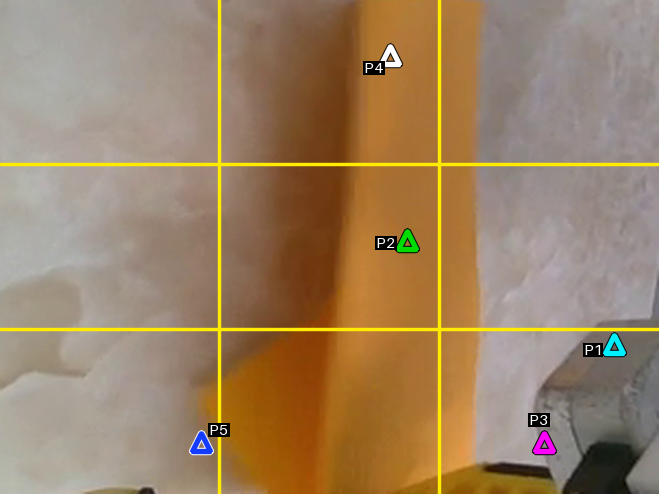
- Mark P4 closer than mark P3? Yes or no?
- no
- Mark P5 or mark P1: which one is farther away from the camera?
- mark P5
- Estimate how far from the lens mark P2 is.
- 11.7 inches
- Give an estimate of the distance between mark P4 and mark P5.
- 5.5 inches
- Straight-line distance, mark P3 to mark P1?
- 1.1 inches
